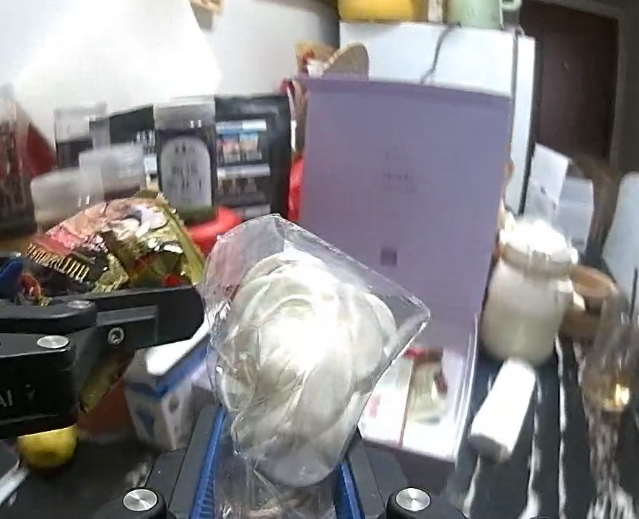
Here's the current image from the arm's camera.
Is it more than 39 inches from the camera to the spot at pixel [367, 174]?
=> Nope.
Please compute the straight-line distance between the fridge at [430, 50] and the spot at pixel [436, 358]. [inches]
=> Around 34.1 inches, point to point.
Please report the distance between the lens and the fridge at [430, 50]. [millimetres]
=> Somewhere near 1024 millimetres.
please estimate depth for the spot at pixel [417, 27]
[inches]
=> Looks like 40.0 inches.
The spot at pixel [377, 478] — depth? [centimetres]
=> I'd estimate 8.9 centimetres.
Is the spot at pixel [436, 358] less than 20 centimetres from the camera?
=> Nope.
